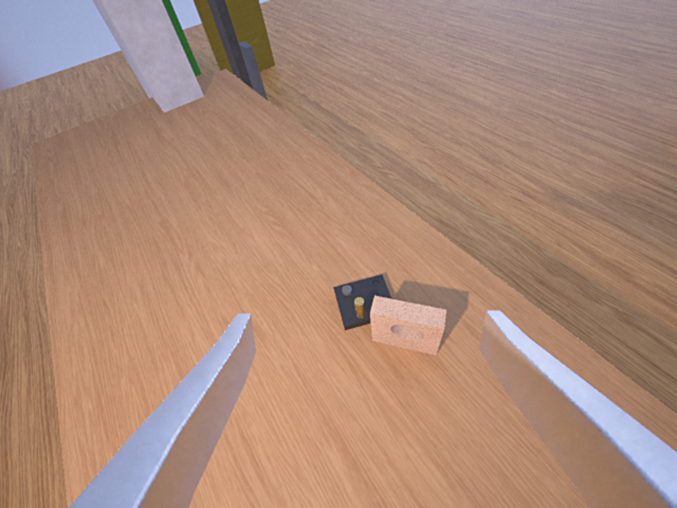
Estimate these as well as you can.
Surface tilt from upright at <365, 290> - 90°
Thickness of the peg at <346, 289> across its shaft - 0.02 meters
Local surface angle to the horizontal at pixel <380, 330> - 90°
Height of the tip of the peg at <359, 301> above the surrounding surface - 0.05 meters
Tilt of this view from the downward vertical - 39°
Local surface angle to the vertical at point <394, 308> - 90°
